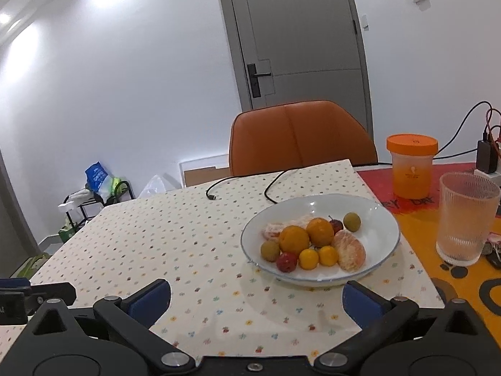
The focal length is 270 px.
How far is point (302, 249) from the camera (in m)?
0.330
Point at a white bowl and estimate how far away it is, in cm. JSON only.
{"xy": [378, 234], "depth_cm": 33.3}
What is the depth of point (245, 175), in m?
0.692
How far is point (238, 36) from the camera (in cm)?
148.7
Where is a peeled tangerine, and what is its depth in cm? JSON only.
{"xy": [350, 250], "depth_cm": 31.2}
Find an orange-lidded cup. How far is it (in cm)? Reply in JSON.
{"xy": [412, 152], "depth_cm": 39.7}
